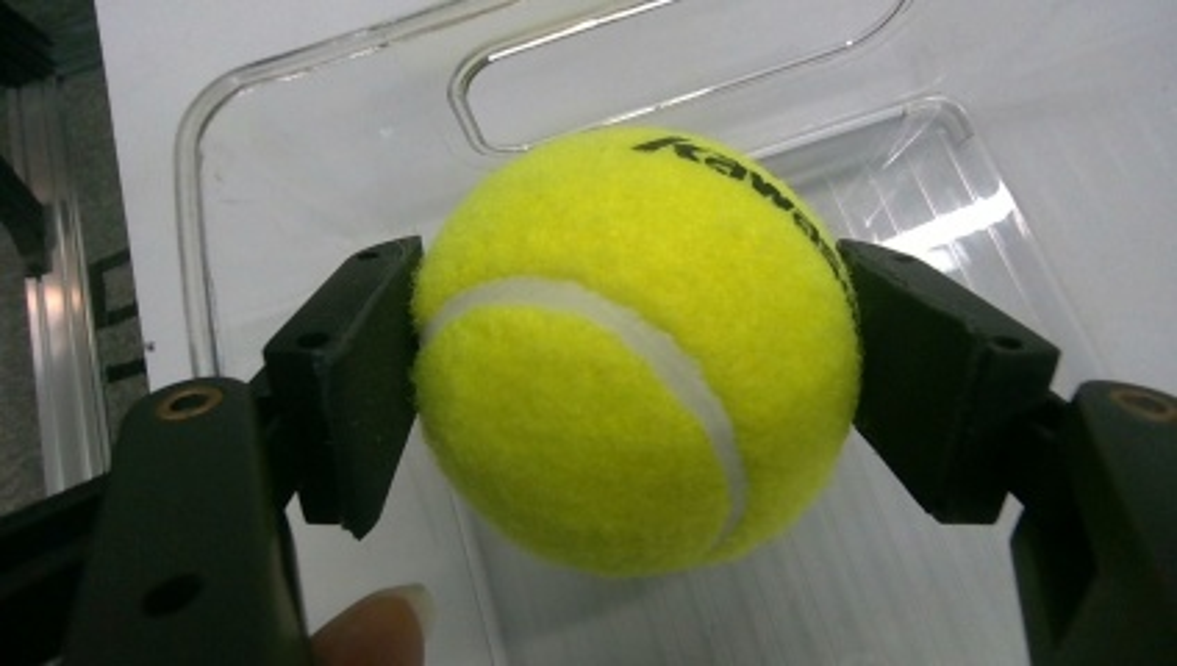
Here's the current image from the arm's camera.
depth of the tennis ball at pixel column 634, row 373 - 3.0in.
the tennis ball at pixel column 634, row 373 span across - 2.6in.
